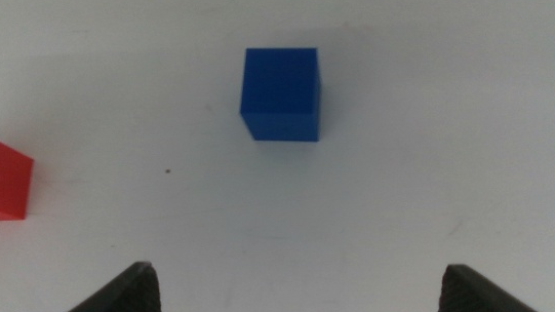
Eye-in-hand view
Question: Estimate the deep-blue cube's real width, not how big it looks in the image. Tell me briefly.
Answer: Width-wise, the deep-blue cube comes in at 5.4 cm.

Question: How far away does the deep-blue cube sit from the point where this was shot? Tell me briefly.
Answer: The camera sees the deep-blue cube at a depth of 31.6 cm.

